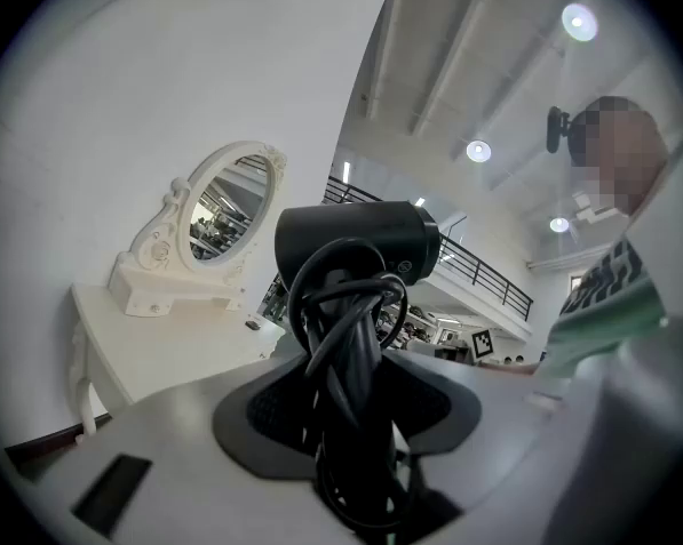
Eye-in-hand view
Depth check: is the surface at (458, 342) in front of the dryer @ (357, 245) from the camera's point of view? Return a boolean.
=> False
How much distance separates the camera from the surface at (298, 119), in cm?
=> 71.1
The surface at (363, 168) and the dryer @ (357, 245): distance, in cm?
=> 536.0
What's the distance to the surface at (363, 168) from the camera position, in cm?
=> 451.4
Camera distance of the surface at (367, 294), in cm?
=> 10.2
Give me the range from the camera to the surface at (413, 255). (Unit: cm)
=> 11.9
